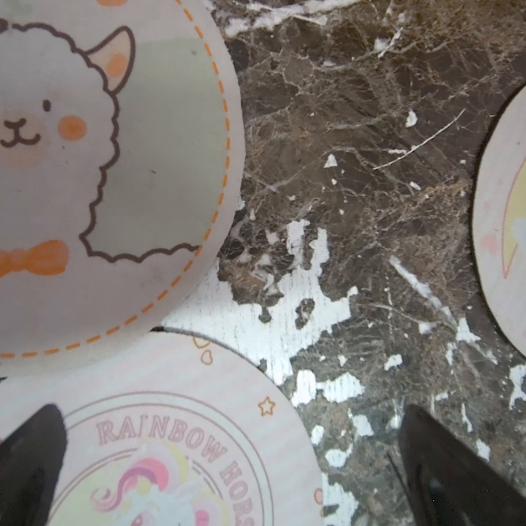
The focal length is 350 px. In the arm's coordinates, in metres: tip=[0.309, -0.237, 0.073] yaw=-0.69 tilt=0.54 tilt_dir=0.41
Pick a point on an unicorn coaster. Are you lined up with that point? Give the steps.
Unicorn coaster: pixel (175, 454)
Where the gripper would land: (197, 349)
Gap right in the image ≈ -0.010 m
Gap up in the image ≈ -0.043 m
Image right, in the arm's axes = (cos(yaw), sin(yaw)) = (cos(-0.69), sin(-0.69)) = (0.771, -0.637)
Image up, in the arm's axes = (-sin(yaw), cos(yaw)) = (0.637, 0.771)
Move = gap right × image right + gap up × image up = -0.010 × (0.771, -0.637) + (-0.043) × (0.637, 0.771) = (-0.035, -0.027) m
Target = tip + move = (0.309, -0.237) + (-0.035, -0.027) = (0.274, -0.264) m
Distance to move = √((-0.035)² + (-0.027)²) = 0.044 m
Lined up (within 0.02 m)? 0.044 ≥ 0.02, so no
